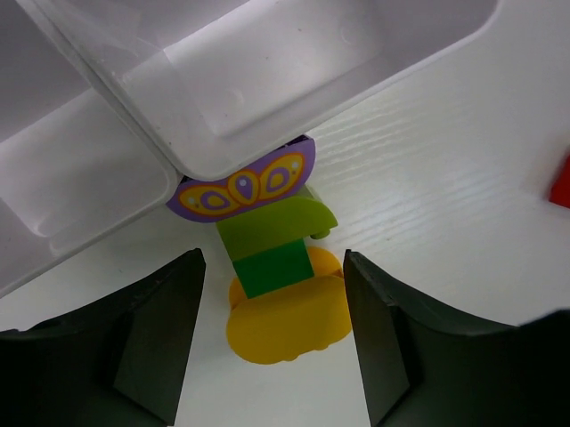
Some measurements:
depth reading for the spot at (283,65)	14.9 cm
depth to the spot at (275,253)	14.8 cm
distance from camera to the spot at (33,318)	17.5 cm
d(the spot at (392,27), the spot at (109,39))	11.0 cm
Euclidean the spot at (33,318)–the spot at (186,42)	15.5 cm
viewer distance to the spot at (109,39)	8.1 cm
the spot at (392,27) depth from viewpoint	14.1 cm
